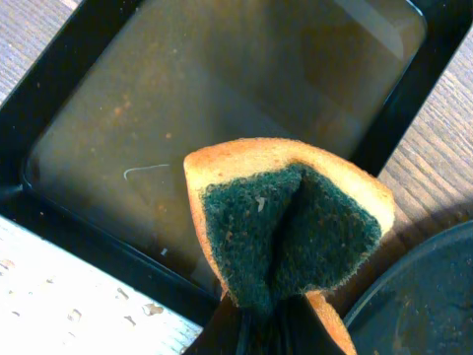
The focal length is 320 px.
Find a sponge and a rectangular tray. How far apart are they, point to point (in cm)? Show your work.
Sponge: pixel (293, 213), depth ≈ 7.7 cm
Rectangular tray: pixel (19, 122), depth ≈ 16.6 cm
Offset across the image ≈ 14.0 cm
Depth offset = 16.6 - 7.7 = 8.9 cm
Total distance = √(offset across the image² + depth offset²) = √(14.0² + 8.9²) = 16.6 cm
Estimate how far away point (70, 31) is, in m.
0.161
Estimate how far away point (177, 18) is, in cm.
20.4
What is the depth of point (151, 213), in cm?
20.6
